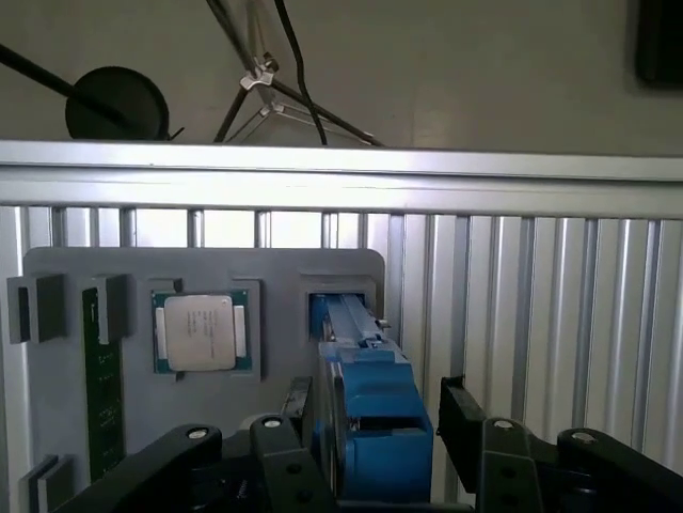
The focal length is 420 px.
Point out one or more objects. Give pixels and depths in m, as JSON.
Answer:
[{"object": "grey fixture", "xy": [268, 268], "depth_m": 0.243}, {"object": "disk", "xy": [368, 390], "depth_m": 0.114}]

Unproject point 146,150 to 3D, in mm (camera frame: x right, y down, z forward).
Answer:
(-112, -65, 243)

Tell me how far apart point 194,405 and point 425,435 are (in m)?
0.18

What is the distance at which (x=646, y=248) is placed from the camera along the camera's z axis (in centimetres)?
26.1

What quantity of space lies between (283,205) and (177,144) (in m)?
0.07

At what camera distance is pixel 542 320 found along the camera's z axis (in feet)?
0.85

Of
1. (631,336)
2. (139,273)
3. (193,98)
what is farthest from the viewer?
(193,98)

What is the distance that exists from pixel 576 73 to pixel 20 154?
1194mm

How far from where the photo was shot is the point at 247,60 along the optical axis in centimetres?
62.8

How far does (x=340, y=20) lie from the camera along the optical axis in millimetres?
1014

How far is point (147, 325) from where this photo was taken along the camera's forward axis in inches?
9.29

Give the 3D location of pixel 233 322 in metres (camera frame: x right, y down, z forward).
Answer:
(-0.059, 0.033, 0.231)

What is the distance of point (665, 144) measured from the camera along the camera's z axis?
1.07 metres

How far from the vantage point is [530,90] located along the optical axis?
1044 mm

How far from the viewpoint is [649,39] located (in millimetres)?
1025

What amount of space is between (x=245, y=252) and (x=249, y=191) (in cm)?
3.6

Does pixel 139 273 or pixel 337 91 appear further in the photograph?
pixel 337 91

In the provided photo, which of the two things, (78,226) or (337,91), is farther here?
(337,91)
